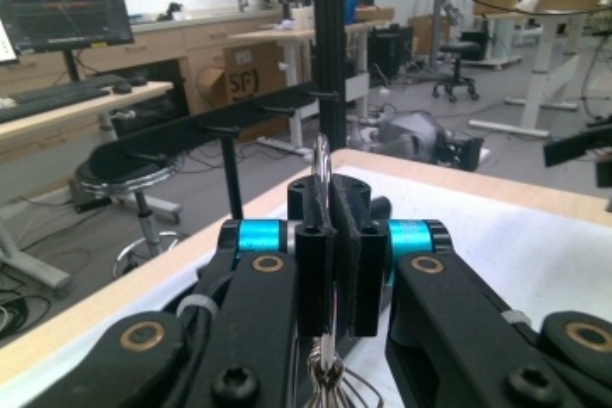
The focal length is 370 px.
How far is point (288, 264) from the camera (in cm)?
7.6
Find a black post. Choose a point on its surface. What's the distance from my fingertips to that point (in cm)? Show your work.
Where the fingertips would meet: pixel (323, 228), depth ≈ 11.4 cm
Black post: pixel (334, 123), depth ≈ 141.4 cm
Forward = object depth − fingertip depth = 141.4 − 11.4 = 130.0 cm
Right of the fingertips ≈ 14.9 cm
Down from the fingertips ≈ -31.7 cm
Total distance = √(forward² + right² + down²) = √(130.0² + 14.9² + (-31.7)²) = 134.6 cm
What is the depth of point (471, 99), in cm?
307.1
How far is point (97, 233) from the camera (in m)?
1.759
